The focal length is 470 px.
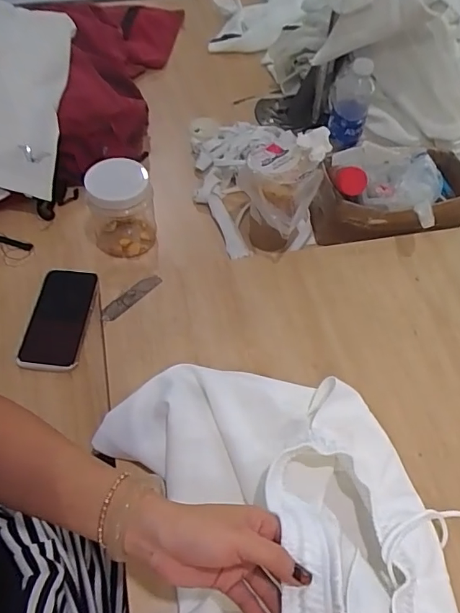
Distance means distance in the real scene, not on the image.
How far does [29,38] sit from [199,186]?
0.348m

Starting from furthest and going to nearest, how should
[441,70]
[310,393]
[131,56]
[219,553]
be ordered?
[131,56] > [441,70] > [310,393] > [219,553]

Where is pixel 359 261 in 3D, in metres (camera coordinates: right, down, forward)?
(0.189, -0.065, 0.689)

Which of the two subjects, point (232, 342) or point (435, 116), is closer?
point (232, 342)

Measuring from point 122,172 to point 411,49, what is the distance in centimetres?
50.0

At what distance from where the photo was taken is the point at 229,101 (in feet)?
3.235

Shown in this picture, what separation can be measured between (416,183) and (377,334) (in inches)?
9.32

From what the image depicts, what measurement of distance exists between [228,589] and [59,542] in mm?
195

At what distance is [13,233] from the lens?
0.747 m

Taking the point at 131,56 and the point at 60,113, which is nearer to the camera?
the point at 60,113

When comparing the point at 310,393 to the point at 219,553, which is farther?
the point at 310,393

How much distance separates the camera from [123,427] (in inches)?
20.70

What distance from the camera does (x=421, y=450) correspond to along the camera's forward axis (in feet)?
1.822

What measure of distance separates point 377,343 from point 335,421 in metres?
0.140

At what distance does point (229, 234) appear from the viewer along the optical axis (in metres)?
0.775

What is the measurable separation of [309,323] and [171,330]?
0.606ft

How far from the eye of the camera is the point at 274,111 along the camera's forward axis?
1.002 meters

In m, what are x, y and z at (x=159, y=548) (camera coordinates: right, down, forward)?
(-0.054, 0.186, 0.363)

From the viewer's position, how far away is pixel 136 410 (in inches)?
21.04

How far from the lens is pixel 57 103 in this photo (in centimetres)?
75.5

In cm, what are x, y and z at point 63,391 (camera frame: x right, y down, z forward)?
(-21.7, 11.0, 61.9)

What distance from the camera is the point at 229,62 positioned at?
1.087m

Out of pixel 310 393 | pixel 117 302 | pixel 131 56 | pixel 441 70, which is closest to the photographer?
pixel 310 393
